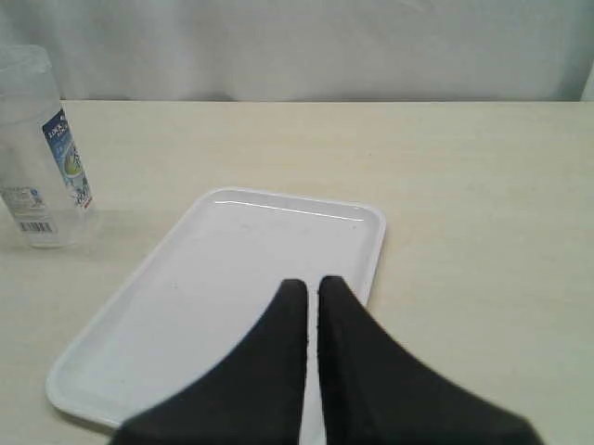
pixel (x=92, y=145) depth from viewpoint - 62.3 cm
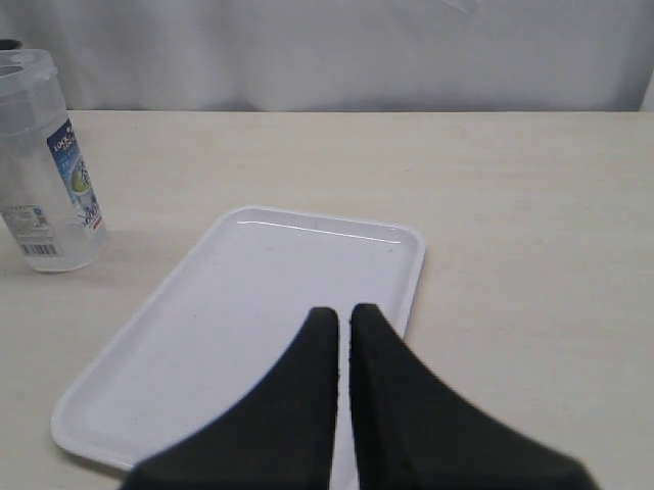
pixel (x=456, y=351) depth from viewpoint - 35.3 cm
